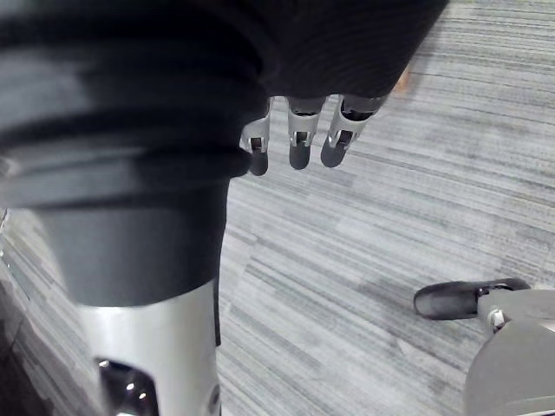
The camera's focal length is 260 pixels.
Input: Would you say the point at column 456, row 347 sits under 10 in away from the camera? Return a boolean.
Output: false
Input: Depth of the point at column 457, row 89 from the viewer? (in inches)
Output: approx. 22.5 in
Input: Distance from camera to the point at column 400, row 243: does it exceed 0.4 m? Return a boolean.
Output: true
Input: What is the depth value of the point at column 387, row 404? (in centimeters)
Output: approx. 52.5 cm
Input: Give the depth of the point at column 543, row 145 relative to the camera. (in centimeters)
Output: approx. 48.8 cm
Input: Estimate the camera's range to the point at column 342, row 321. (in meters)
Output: approx. 0.585 m
